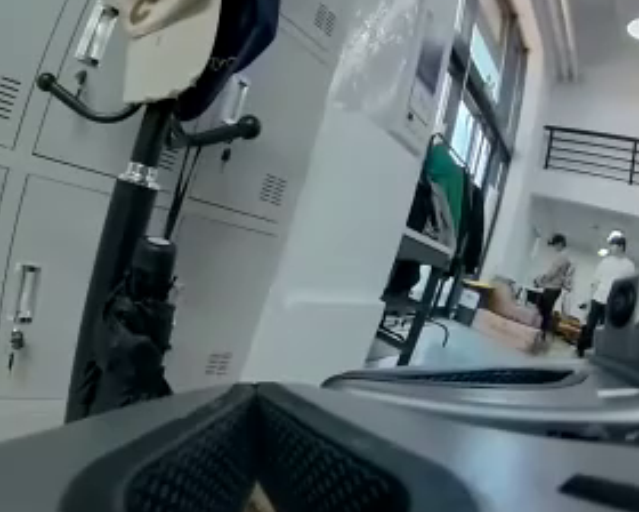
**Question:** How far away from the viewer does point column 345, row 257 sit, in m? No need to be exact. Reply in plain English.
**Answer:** The scene depth at point column 345, row 257 is 1.00 meters.

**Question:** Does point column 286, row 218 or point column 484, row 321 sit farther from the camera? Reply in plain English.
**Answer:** Looking at point column 286, row 218 and point column 484, row 321, the one further back is point column 484, row 321.

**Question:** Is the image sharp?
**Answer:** No, it is somewhat blurry, especially in the background.

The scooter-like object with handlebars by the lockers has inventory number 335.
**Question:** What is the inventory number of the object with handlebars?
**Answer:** Its inventory number is 335.

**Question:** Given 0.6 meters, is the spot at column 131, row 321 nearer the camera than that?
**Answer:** yes

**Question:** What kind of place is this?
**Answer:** An indoor room with lockers

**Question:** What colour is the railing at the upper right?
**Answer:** The railing is black.

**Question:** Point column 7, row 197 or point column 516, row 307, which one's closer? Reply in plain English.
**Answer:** Between point column 7, row 197 and point column 516, row 307, the nearer to the camera turns out to be point column 7, row 197.

